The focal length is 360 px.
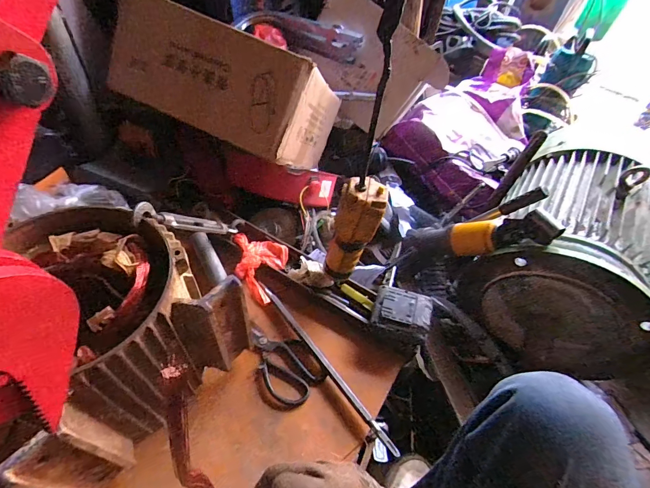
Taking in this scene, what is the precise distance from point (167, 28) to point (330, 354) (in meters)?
0.650

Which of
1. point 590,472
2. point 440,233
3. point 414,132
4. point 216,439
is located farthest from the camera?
point 414,132

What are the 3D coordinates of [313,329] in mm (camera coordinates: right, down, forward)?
(-20, 146, 624)

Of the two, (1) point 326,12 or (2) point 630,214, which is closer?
(2) point 630,214

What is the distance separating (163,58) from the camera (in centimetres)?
68.2

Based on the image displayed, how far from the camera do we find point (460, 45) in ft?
4.821

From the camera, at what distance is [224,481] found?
0.472 m

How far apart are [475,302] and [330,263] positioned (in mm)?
409

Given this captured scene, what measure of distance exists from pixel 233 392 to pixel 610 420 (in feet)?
1.511

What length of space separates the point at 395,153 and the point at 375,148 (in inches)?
2.49

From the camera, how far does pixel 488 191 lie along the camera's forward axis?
934 mm

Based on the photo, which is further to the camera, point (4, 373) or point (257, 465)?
point (257, 465)

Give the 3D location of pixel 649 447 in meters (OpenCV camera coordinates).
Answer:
(0.669, 0.420, 0.750)

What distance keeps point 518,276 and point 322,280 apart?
36.9 cm

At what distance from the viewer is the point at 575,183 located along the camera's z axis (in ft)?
2.544

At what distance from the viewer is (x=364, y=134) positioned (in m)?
1.030

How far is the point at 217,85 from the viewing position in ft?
2.252

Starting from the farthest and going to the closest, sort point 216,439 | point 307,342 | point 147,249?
point 307,342 → point 216,439 → point 147,249

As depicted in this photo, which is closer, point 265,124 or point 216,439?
point 216,439

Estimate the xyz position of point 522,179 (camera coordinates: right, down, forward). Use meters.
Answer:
(0.484, -0.158, 0.891)

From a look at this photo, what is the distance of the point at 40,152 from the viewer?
0.645m

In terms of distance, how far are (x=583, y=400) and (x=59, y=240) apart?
580mm

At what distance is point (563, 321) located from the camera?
0.695 m
